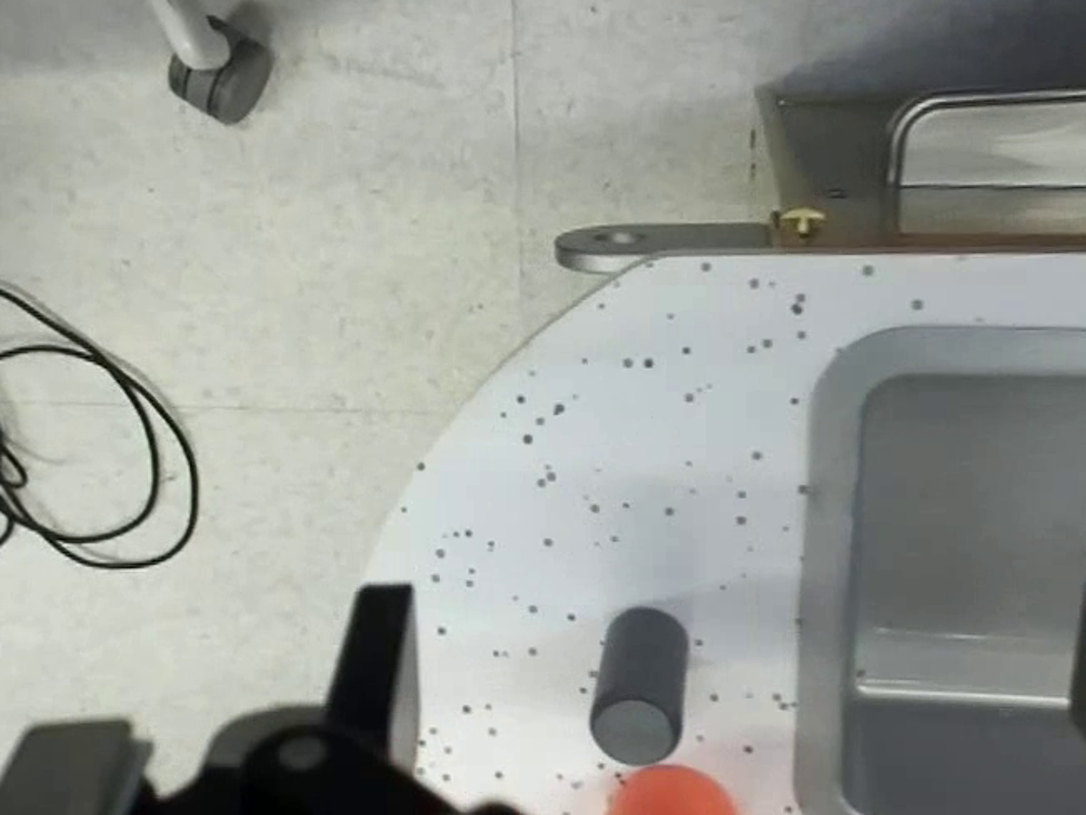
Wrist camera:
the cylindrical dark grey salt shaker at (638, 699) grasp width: 2.5 centimetres.
